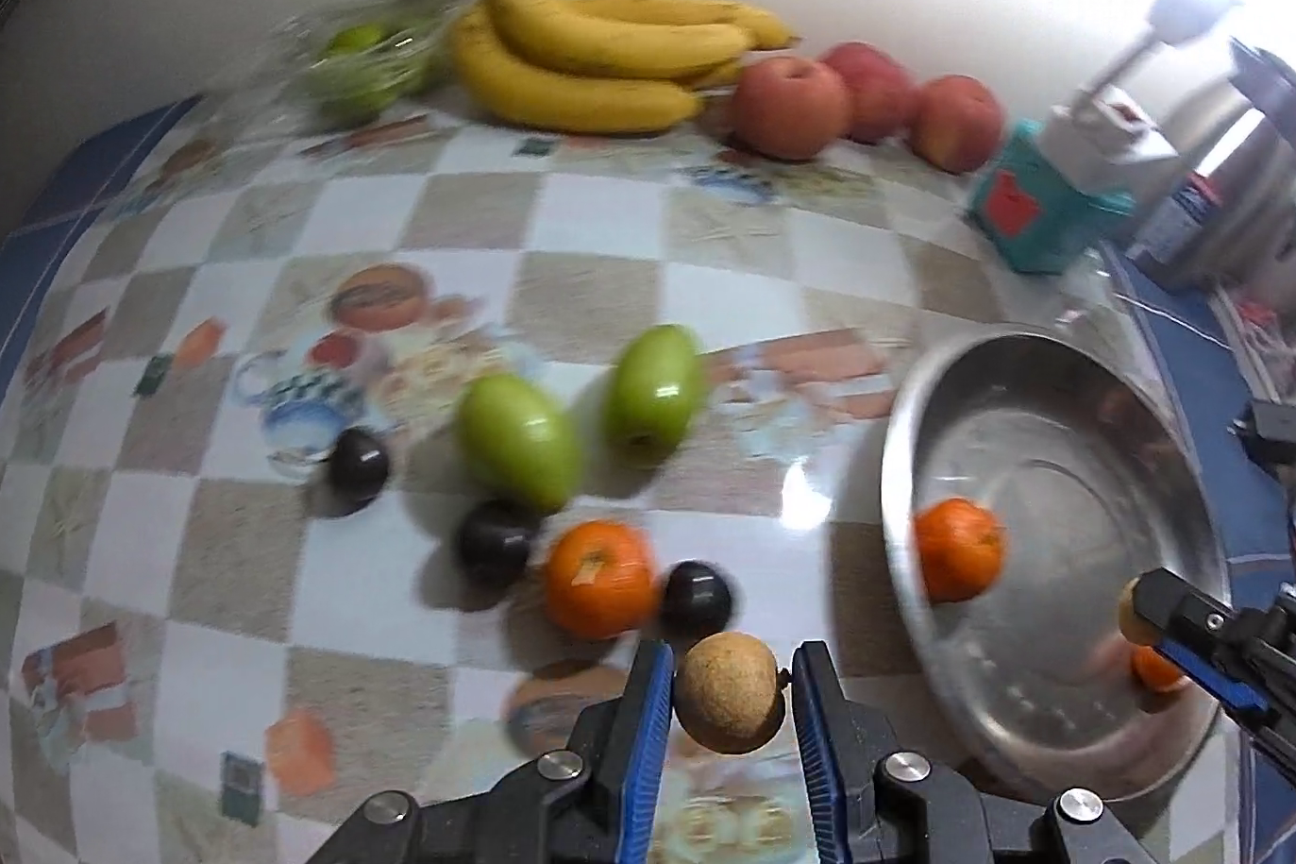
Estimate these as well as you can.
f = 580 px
[request] Which way, right or left, should the plate @ (1011, 420) be pushed, as seen from the camera, to bring it to the middle of the picture?
[reply] left
[request] Would the large orange mandarin @ (597, 578) lead if the large orange mandarin @ (597, 578) and the small round tan fruit @ (728, 702) got reeled in toward the camera together?
[reply] no
